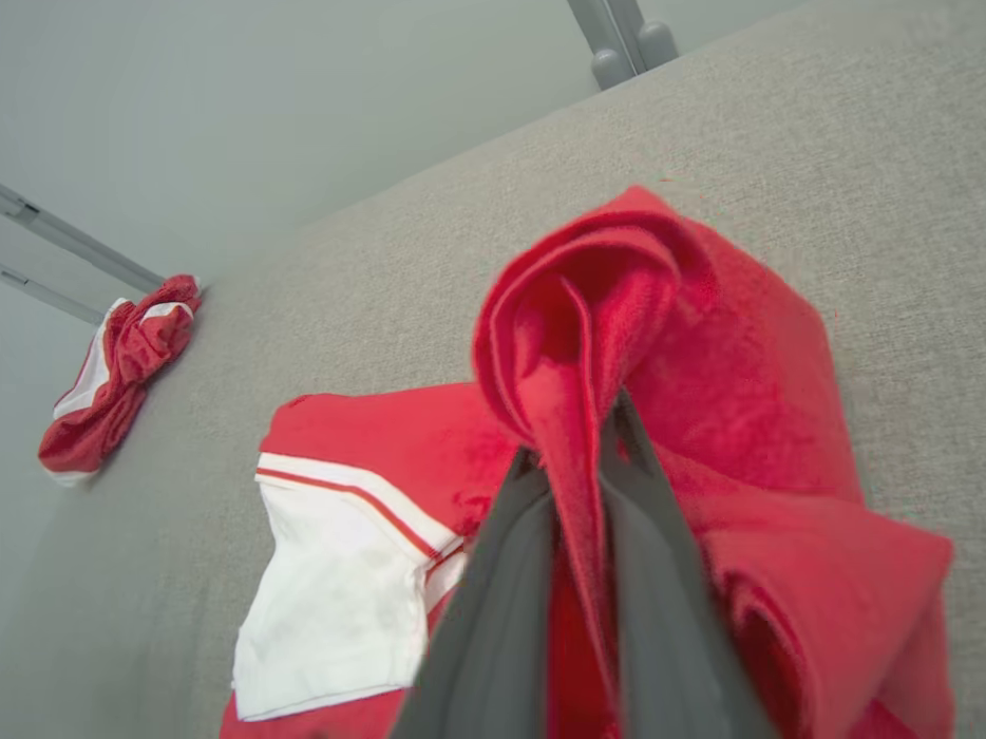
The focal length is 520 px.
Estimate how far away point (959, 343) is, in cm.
18.1
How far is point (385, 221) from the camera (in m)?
0.422
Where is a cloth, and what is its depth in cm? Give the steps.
Pixel: (139, 339)
Opposite edges: (87, 353), (146, 393)
Size in pixels = sqrt((146 - 87)^2 + (393 - 353)^2) = 71 px
Actual size ≈ 6.6 cm
Depth = focal length * actual size / size in pixels = 520 * 6.6 / 71 = 48.3 cm
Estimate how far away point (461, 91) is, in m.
0.643
